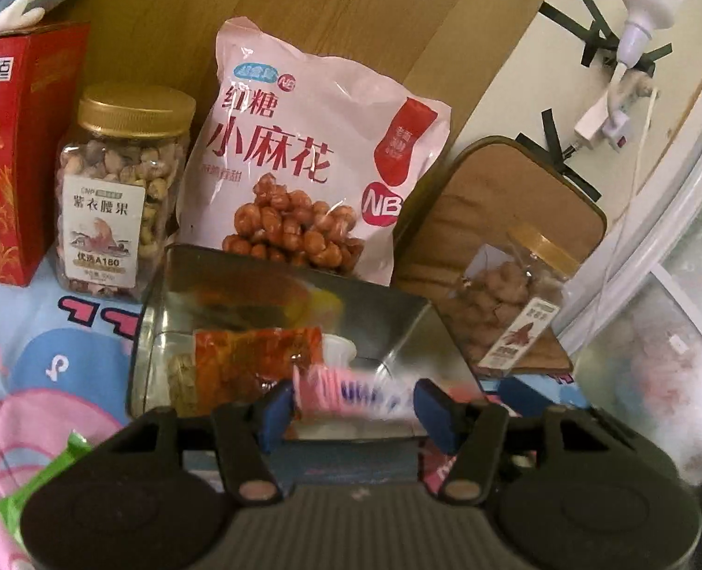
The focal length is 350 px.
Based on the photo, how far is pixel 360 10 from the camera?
232 millimetres

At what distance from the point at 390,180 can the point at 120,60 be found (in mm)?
269

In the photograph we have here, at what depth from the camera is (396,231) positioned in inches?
15.96

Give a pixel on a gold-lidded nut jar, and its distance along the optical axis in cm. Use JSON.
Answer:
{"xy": [119, 196], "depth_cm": 17.7}

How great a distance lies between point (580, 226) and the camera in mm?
449

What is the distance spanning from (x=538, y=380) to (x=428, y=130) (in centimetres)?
35.1

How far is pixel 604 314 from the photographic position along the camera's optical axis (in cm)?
49.9

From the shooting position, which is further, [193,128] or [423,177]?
[423,177]

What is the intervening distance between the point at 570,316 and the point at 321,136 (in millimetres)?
562

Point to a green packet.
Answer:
(30, 486)

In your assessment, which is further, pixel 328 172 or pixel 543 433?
pixel 328 172

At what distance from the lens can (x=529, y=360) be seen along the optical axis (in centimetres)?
42.7

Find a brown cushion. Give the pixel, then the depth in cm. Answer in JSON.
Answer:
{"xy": [491, 196], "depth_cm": 38.0}

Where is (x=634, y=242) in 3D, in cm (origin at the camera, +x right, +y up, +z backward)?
(49.8, 8.5, -45.6)

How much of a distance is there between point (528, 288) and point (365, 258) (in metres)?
0.153

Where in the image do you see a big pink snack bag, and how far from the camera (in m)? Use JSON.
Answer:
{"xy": [314, 172], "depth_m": 0.248}

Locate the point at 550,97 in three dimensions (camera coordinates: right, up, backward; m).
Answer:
(0.236, 0.229, -0.320)

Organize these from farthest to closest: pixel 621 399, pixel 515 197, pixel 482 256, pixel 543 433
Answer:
pixel 621 399 → pixel 515 197 → pixel 482 256 → pixel 543 433

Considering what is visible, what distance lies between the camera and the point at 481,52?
10.87 inches

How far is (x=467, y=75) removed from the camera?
0.960 feet

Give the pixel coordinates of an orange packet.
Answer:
(259,354)

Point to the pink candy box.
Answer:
[352,396]

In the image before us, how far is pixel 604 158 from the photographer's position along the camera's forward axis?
1.282ft
